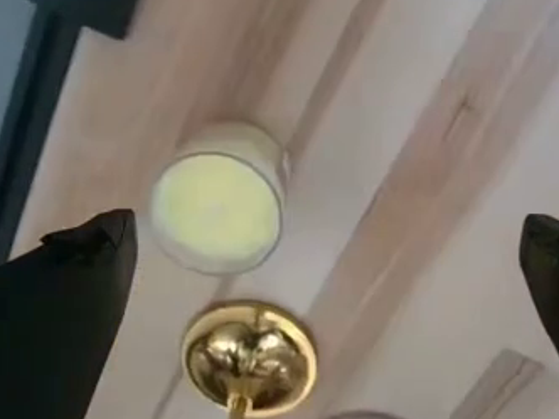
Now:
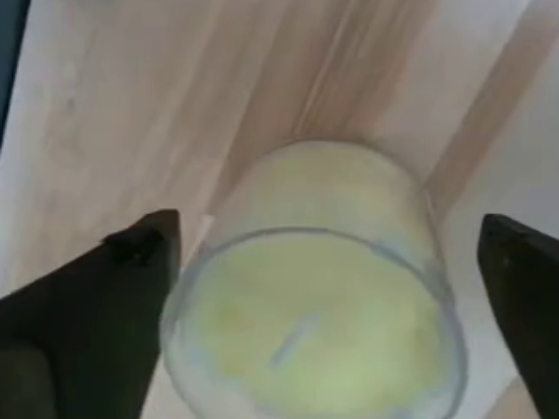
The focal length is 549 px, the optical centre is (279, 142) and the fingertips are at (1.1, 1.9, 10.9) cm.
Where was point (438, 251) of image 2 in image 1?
[285, 193]
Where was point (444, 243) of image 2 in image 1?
[289, 188]
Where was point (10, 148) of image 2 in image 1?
[55, 130]
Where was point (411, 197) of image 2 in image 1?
[275, 157]
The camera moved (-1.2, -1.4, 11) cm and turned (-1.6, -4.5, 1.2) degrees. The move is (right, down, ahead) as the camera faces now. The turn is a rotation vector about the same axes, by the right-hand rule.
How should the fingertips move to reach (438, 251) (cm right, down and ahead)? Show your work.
Same point in image 1: (285, 193)
Lens distortion: small
Without the rotation = (285, 193) rotated by (1.6, 4.5, -1.2) degrees = (329, 177)
Parallax in x = 329 − 438 = -109 px
Pixels from centre = 329 − 279 = 50 px
Depth = (focal length × move right − pixels from centre × move ahead) / parallax = (549 × (-1.2) − 50 × 11) / (-109) = (-658.8 − 550) / (-109) = -1208.8 / (-109) = 11.1 cm
Right of the camera = (x − centre x) × depth / focal length = (438 − 279) × 11.1 / 549 = 3.2 cm
Down from the camera = (y − centre y) × depth / focal length = (251 − 142) × 11.1 / 549 = 2.2 cm
Offset = (right, down, depth) − fingertips = (3.2, 2.2, 11.1) − (1.1, 1.9, 10.9) = (2.1, 0.3, 0.2) cm
Would closing now pinch that exact spot? maybe
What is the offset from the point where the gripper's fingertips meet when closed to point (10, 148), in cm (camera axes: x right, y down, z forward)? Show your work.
Same point in image 1: (55, 130)
Lens distortion: small
Without the rotation = (55, 130) rotated by (1.6, 4.5, -1.2) degrees = (103, 119)
Parallax in x = 103 − 10 = 93 px
Pixels from centre = 103 − 279 = -176 px
Depth = (focal length × move right − pixels from centre × move ahead) / parallax = (549 × (-1.2) − (-176) × 11) / 93 = (-658.8 − (-1936)) / 93 = 1277.2 / 93 = 13.7 cm
Right of the camera = (x − centre x) × depth / focal length = (10 − 279) × 13.7 / 549 = -6.7 cm
Down from the camera = (y − centre y) × depth / focal length = (148 − 142) × 13.7 / 549 = 0.1 cm
Offset = (right, down, depth) − fingertips = (-6.7, 0.1, 13.7) − (1.1, 1.9, 10.9) = (-7.8, -1.8, 2.8) cm
Would closing now pinch that exact spot? no
